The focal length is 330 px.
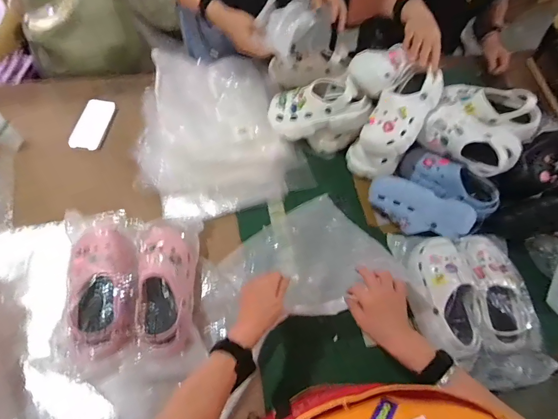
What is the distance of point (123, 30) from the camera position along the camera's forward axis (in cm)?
105.4

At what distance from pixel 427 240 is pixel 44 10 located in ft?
4.363

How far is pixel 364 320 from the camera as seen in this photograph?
0.527 metres

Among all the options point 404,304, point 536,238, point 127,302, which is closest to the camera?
point 404,304

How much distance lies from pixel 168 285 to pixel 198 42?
0.769 m

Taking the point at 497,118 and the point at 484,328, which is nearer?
the point at 484,328

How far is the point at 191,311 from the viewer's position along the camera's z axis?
2.291 feet

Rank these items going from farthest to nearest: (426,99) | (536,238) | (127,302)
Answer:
(536,238) > (426,99) > (127,302)

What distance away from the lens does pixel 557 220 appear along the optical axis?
2.673ft

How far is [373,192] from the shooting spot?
82.9 centimetres

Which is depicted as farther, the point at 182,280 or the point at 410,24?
the point at 410,24

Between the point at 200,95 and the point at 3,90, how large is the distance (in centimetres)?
61.9

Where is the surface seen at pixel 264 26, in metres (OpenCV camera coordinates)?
(-0.035, -0.432, 0.794)

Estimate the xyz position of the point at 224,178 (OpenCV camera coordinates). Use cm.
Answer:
(-13.5, -7.7, 83.0)

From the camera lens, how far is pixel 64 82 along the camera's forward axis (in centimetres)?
107.0

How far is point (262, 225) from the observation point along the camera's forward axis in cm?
83.2

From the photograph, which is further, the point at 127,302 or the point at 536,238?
the point at 536,238

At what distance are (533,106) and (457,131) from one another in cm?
18.0

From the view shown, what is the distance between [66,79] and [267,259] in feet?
2.952

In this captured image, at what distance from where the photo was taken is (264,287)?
0.546 m

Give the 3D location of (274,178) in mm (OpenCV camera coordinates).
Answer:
(-13, -80, 853)

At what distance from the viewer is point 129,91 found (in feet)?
3.615

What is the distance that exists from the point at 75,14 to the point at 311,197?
832 mm
